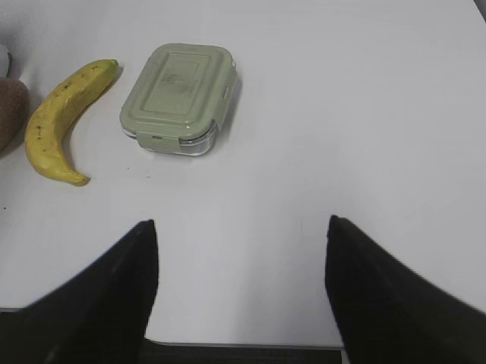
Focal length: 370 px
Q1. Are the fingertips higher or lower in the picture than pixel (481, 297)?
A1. The fingertips are higher in the picture.

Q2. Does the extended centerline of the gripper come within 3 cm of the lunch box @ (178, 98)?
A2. no

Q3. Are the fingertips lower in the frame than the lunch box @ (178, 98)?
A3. Yes.

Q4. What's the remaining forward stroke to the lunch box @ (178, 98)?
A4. That'd be 29.2 cm.

